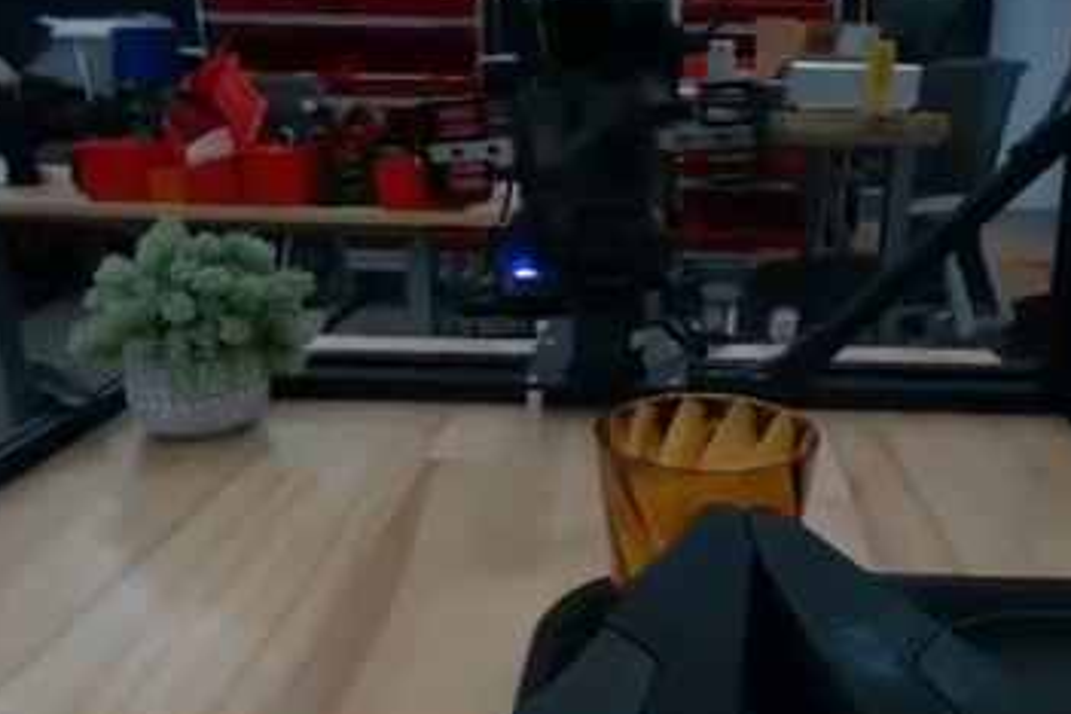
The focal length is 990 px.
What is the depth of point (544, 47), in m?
0.515
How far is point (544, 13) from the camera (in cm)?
50.8
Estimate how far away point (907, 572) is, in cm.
50.1
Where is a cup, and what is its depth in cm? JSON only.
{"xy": [709, 431], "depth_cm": 45.4}
